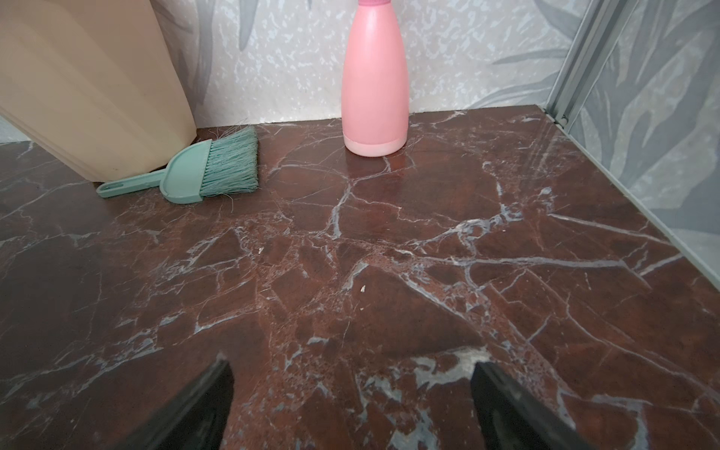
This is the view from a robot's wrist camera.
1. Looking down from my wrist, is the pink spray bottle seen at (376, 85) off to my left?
No
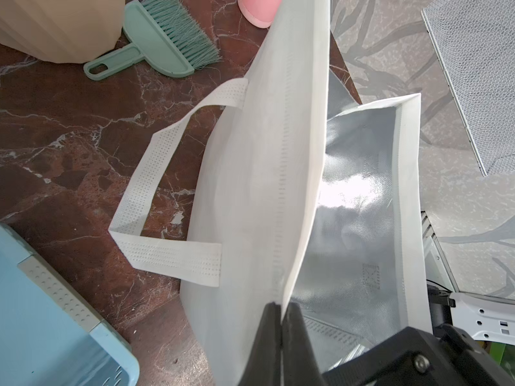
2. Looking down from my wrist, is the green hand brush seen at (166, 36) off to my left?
Yes
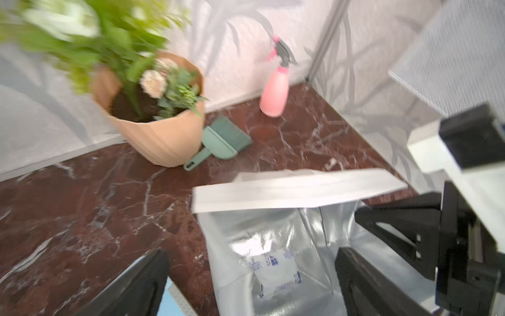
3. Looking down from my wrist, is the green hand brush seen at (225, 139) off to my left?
Yes
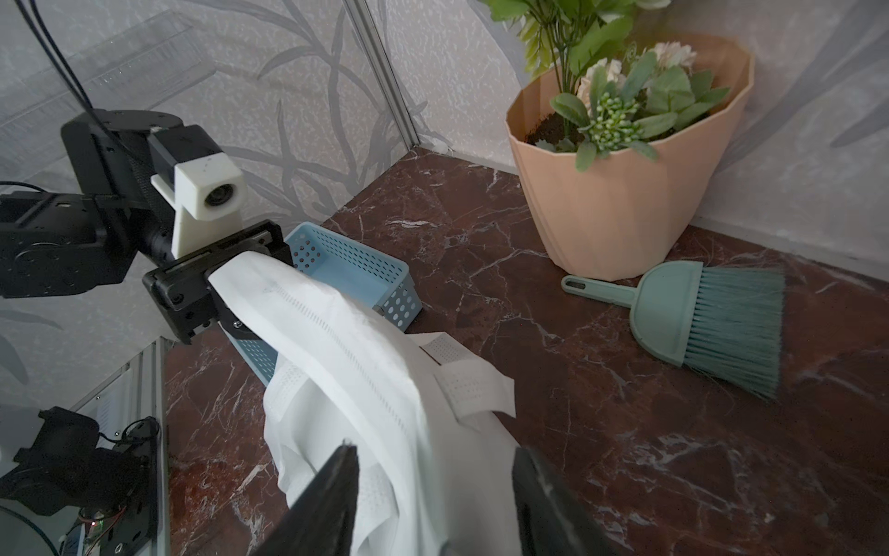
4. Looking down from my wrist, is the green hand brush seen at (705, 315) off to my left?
No
